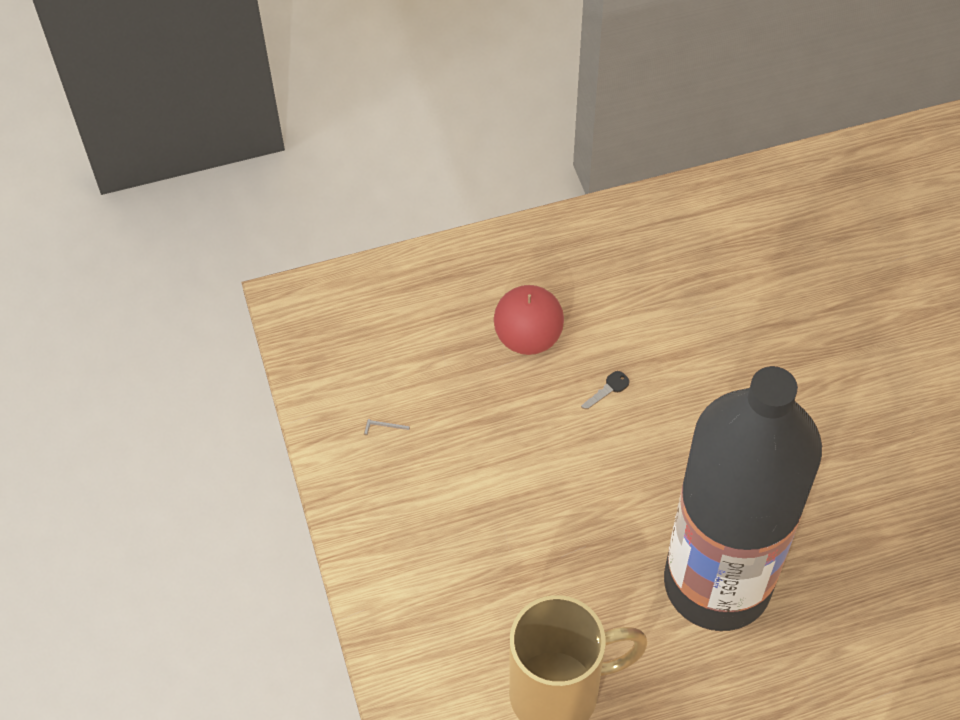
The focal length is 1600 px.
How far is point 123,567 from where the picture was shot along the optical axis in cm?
232.9

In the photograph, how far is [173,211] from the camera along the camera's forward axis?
266.0 centimetres

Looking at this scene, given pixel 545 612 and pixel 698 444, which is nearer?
pixel 698 444

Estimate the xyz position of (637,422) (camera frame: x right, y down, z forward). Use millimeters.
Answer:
(135, 53, 1373)

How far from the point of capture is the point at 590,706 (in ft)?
3.98

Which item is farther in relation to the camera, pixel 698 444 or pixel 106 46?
pixel 106 46

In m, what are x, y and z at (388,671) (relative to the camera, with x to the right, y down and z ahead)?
(-0.072, 0.245, 1.260)

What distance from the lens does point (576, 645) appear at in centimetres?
123.5

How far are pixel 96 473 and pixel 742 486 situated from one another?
153.6 centimetres

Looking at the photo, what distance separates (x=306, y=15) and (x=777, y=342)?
1691mm

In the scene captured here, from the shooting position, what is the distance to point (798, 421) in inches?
41.66

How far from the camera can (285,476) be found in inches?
94.59

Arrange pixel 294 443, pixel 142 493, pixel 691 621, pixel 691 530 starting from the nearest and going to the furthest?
pixel 691 530
pixel 691 621
pixel 294 443
pixel 142 493

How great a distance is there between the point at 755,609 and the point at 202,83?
61.55 inches

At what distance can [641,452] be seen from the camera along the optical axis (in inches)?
53.45

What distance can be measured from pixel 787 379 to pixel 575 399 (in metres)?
0.37

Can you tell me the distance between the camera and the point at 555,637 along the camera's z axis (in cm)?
123.5
